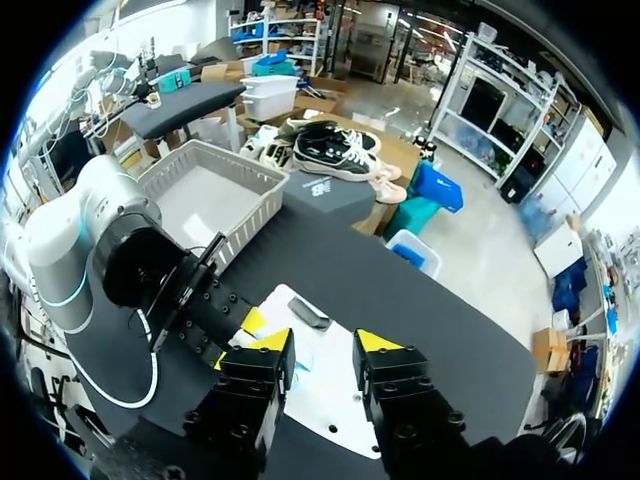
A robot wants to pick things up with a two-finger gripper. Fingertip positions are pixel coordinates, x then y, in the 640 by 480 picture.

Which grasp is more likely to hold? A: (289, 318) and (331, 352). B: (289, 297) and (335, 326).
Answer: B

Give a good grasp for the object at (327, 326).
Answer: [[300, 328], [316, 306]]

